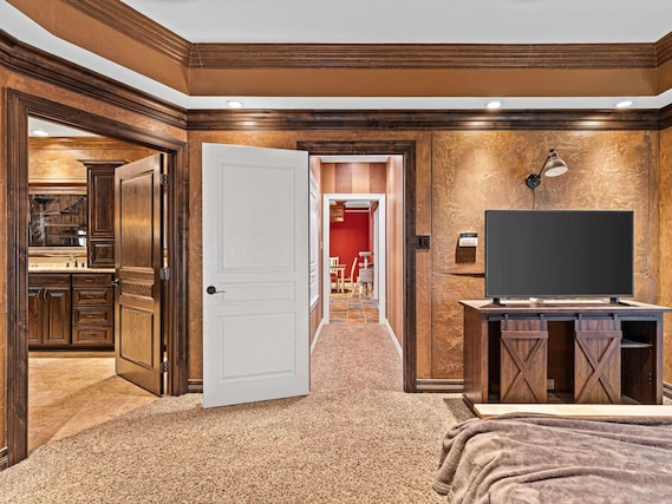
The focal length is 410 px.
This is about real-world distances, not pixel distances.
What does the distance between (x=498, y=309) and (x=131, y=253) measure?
3191 mm

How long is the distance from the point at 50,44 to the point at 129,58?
0.47 meters

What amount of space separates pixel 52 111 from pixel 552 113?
3739mm

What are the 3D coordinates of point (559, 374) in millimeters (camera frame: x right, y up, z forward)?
(1858, -1021, 3339)

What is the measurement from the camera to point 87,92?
286 centimetres

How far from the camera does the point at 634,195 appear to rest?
3443mm

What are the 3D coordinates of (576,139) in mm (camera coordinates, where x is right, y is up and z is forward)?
(2089, 972, 3473)

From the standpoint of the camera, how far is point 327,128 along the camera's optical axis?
141 inches

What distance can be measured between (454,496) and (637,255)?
123 inches

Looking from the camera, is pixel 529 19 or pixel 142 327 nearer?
pixel 529 19

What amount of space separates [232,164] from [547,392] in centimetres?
306

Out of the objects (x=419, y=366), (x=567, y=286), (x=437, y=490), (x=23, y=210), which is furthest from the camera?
(x=419, y=366)

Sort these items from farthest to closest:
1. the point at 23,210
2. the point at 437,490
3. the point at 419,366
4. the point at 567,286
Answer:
the point at 419,366 → the point at 567,286 → the point at 23,210 → the point at 437,490

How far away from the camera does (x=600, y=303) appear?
10.0 feet

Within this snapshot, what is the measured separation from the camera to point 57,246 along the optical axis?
18.0ft

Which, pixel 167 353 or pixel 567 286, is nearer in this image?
pixel 567 286

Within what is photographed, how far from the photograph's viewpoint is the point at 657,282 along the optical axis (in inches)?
136

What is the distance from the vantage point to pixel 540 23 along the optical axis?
2872 mm

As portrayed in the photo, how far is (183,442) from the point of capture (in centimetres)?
268

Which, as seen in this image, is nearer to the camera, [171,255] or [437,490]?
[437,490]

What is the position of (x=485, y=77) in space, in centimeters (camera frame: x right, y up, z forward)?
(120, 139, 322)

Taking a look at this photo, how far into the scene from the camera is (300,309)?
138 inches

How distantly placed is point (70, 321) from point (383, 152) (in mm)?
4143
